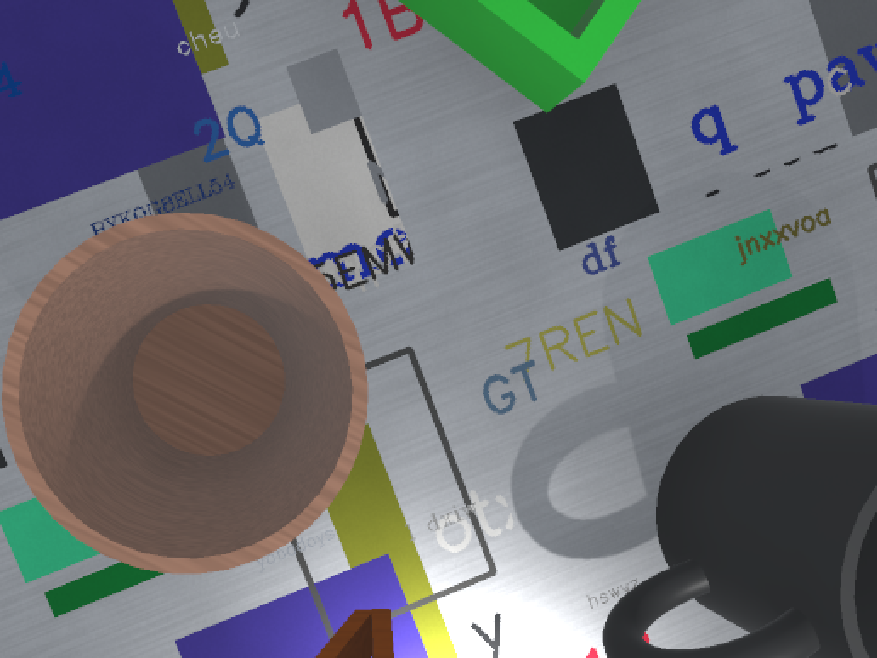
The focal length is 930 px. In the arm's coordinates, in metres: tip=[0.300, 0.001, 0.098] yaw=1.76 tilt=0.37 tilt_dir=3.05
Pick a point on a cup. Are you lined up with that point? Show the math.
Cup: pixel (184, 393)
Where the gripper would land: (372, 432)
Error right in the picture ≈ -0.052 m
Error up in the picture ≈ 0.012 m
Picture right, in the arm's axes = (cos(yaw), sin(yaw)) = (cos(1.76), sin(1.76)) = (-0.188, 0.982)
Picture up, in the arm's axes = (-sin(yaw), cos(yaw)) = (-0.982, -0.188)
Move = error right · picture right + error up · picture up = -0.052 · (-0.188, 0.982) + 0.012 · (-0.982, -0.188) = (-0.002, -0.053) m
New position = tip + move = (0.300, 0.001) + (-0.002, -0.053) = (0.298, -0.052) m
Length of the move = √((-0.002)² + (-0.053)²) = 0.053 m
Lined up (within 0.02 m)? 0.053 ≥ 0.02, so no
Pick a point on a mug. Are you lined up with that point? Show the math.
Mug: pixel (772, 550)
Where the gripper would land: (372, 432)
Error right in the picture ≈ 0.083 m
Error up in the picture ≈ -0.024 m
Picture right, in the arm's axes = (cos(yaw), sin(yaw)) = (cos(1.76), sin(1.76)) = (-0.188, 0.982)
Picture up, in the arm's axes = (-sin(yaw), cos(yaw)) = (-0.982, -0.188)
Move = error right · picture right + error up · picture up = 0.083 · (-0.188, 0.982) + (-0.024) · (-0.982, -0.188) = (0.008, 0.086) m
New position = tip + move = (0.300, 0.001) + (0.008, 0.086) = (0.308, 0.087) m
Length of the move = √(0.008² + 0.086²) = 0.086 m
Lined up (within 0.02 m)? 0.086 ≥ 0.02, so no
